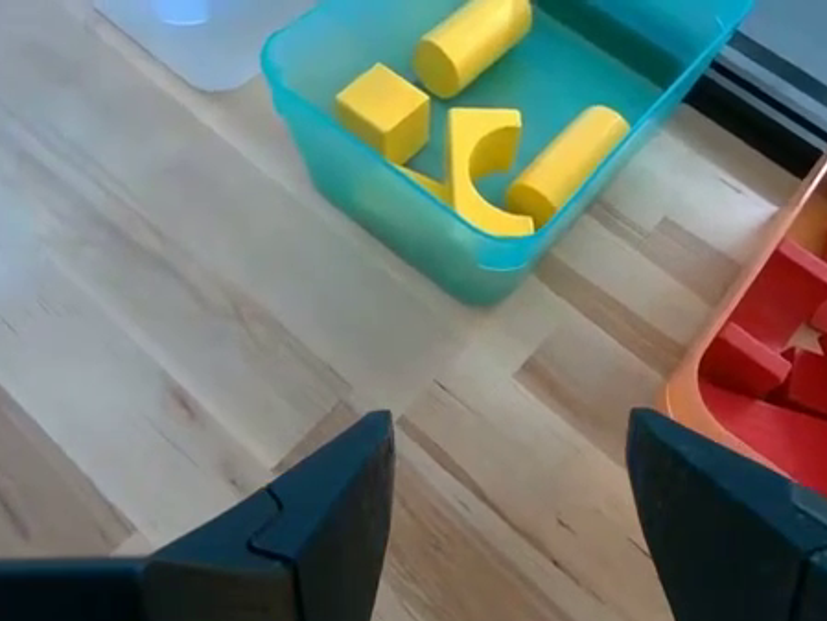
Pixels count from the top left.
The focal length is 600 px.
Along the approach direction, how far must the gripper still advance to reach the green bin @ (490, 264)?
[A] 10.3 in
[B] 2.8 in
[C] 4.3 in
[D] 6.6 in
[C]
